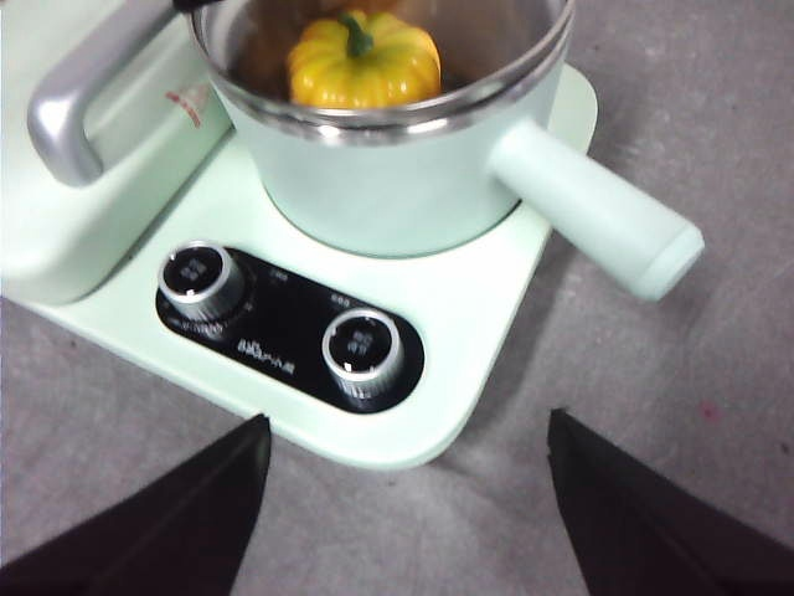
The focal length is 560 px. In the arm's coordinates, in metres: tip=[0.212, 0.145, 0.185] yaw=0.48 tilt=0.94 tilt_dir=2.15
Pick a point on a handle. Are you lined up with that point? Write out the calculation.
Handle: pixel (638, 239)
Spot straight below the gripper: (452, 546)
Error right in the image ≈ 0.074 m
Error up in the image ≈ 0.081 m
Image right, in the arm's axes = (cos(yaw), sin(yaw)) = (cos(0.48), sin(0.48)) = (0.887, 0.462)
Image up, in the arm's axes = (-sin(yaw), cos(yaw)) = (-0.462, 0.887)
Move = error right × image right + error up × image up = 0.074 × (0.887, 0.462) + 0.081 × (-0.462, 0.887) = (0.028, 0.106) m
Target = tip + move = (0.212, 0.145) + (0.028, 0.106) = (0.240, 0.251) m
Length of the move = √(0.028² + 0.106²) = 0.110 m
Lined up (within 0.02 m)? 0.110 ≥ 0.02, so no
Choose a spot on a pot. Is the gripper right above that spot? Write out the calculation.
Pot: pixel (406, 180)
Spot straight below the gripper: (452, 546)
Error right in the image ≈ -0.007 m
Error up in the image ≈ 0.118 m
Image right, in the arm's axes = (cos(yaw), sin(yaw)) = (cos(0.48), sin(0.48)) = (0.887, 0.462)
Image up, in the arm's axes = (-sin(yaw), cos(yaw)) = (-0.462, 0.887)
Move = error right × image right + error up × image up = -0.007 × (0.887, 0.462) + 0.118 × (-0.462, 0.887) = (-0.061, 0.101) m
Target = tip + move = (0.212, 0.145) + (-0.061, 0.101) = (0.151, 0.246) m
Length of the move = √((-0.061)² + 0.101²) = 0.118 m
Lined up (within 0.02 m)? 0.118 ≥ 0.02, so no
